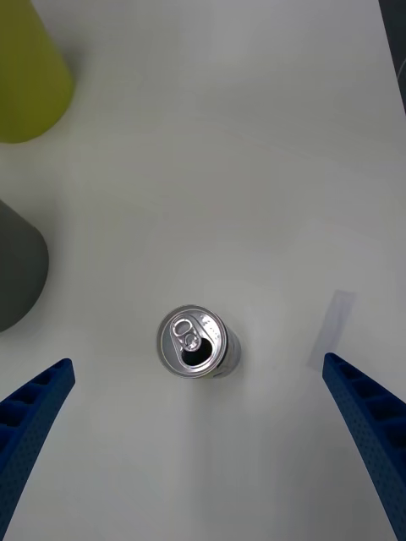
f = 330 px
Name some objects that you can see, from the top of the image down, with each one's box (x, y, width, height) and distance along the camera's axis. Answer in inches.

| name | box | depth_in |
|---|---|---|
| yellow-green cup | [0, 0, 74, 143] | 16.8 |
| dark gray cup | [0, 200, 49, 131] | 14.3 |
| silver soda can | [156, 305, 85, 73] | 9.4 |

